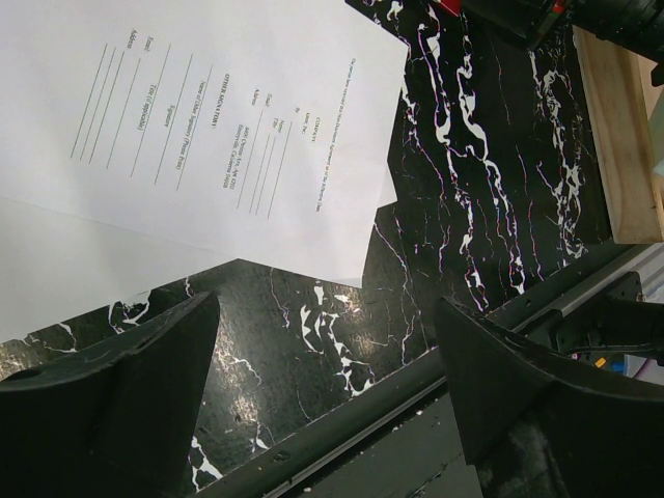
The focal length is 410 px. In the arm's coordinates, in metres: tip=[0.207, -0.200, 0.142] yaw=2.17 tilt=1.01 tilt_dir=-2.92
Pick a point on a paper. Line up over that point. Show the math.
Paper: at (190, 127)
Spot straight below the gripper: (225, 287)
Gap right in the picture: about -0.025 m
Gap up in the picture: about 0.101 m
Picture right, in the arm's axes = (cos(yaw), sin(yaw)) = (cos(2.17), sin(2.17)) = (-0.564, 0.826)
Picture up, in the arm's axes = (-sin(yaw), cos(yaw)) = (-0.826, -0.564)
Move = gap right * picture right + gap up * picture up = -0.025 * (-0.564, 0.826) + 0.101 * (-0.826, -0.564) = (-0.069, -0.078) m
Goal = tip + move = (0.207, -0.200) + (-0.069, -0.078) = (0.138, -0.278) m
Length of the move = sqrt((-0.069)^2 + (-0.078)^2) = 0.104 m
Lined up before moving (within 0.02 m)? 0.104 >= 0.02, so no
